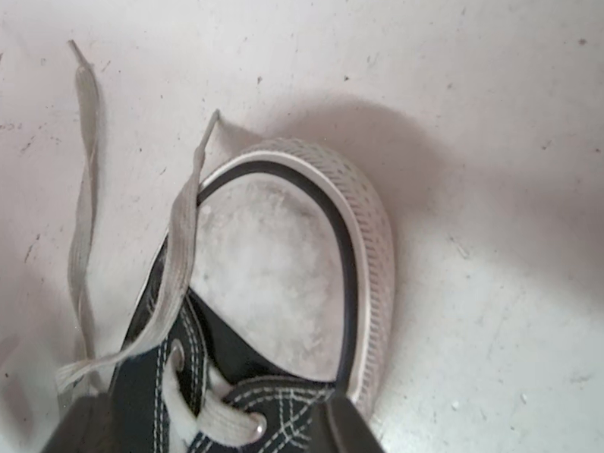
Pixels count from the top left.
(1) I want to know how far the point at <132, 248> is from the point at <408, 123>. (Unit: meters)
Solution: 0.131
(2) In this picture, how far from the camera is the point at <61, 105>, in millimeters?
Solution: 245
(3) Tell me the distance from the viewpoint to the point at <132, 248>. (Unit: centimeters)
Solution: 22.8
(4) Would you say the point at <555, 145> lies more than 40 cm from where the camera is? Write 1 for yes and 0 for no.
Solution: 0
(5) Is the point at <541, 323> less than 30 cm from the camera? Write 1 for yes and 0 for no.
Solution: 1
